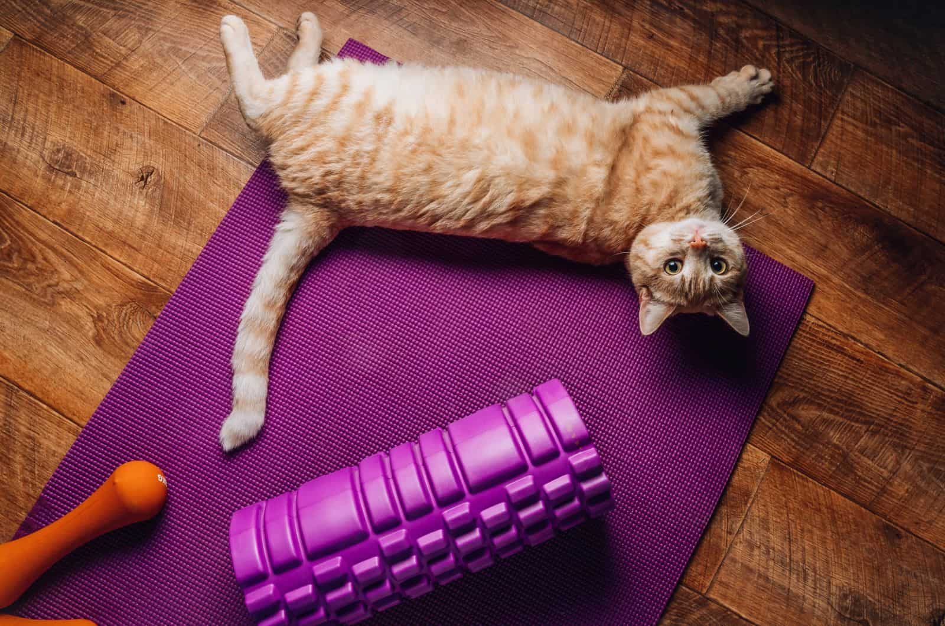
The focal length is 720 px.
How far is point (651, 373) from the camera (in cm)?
77.6
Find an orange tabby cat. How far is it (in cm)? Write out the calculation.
Pixel: (485, 180)
Opposite edges: (277, 172), (719, 183)
Size in the image = sqrt((719 - 277)**2 + (183 - 172)**2) = 442 px
Actual size ~ 43.0 cm
Depth = focal length * actual size / size in the image = 720 * 43.0 / 442 = 70.0 cm
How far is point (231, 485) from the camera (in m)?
0.748
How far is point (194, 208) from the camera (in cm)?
78.6
